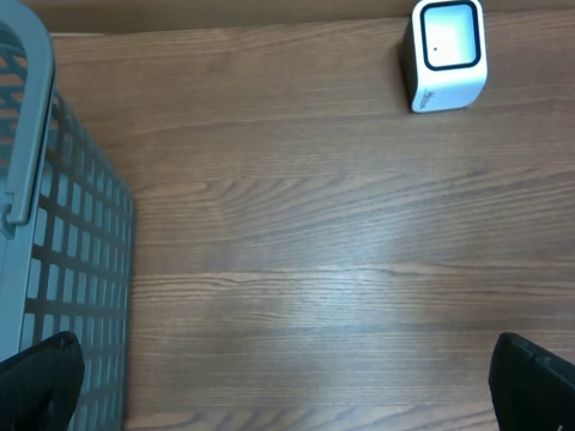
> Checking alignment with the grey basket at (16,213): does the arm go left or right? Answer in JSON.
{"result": "left"}
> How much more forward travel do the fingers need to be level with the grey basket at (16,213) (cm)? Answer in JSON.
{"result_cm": 13.3}
